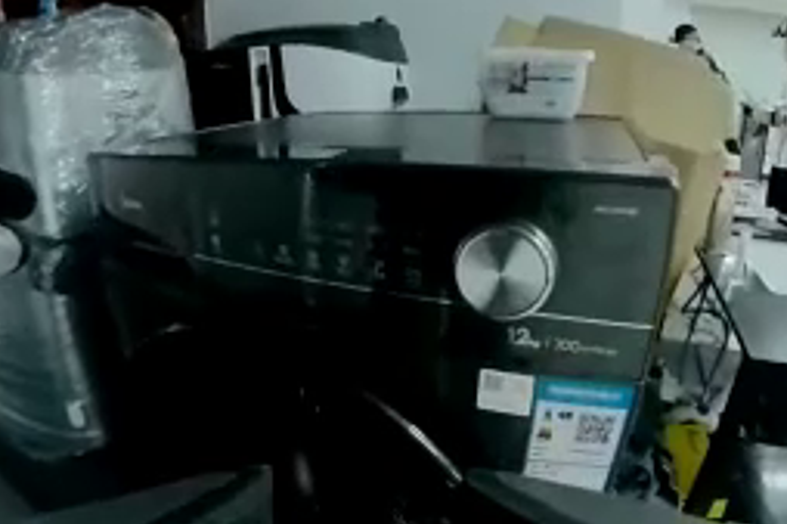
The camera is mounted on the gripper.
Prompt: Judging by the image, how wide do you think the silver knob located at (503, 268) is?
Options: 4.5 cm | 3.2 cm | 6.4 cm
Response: 6.4 cm

